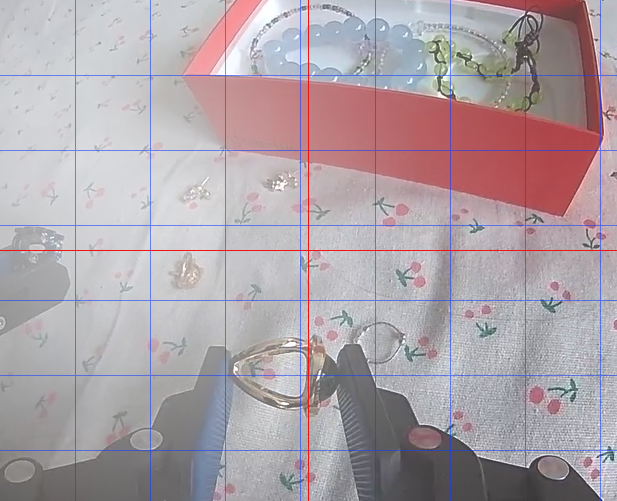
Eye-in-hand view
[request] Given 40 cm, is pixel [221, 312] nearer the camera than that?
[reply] Yes
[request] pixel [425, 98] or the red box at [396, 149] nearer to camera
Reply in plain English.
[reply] Pixel [425, 98] is in front.
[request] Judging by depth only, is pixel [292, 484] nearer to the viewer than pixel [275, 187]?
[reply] Yes
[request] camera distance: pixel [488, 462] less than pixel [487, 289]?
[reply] Yes
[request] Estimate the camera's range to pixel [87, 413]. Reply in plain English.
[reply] Roughly 16 cm.
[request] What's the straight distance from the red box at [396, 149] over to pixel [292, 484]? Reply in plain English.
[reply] Best guess: 14 cm.
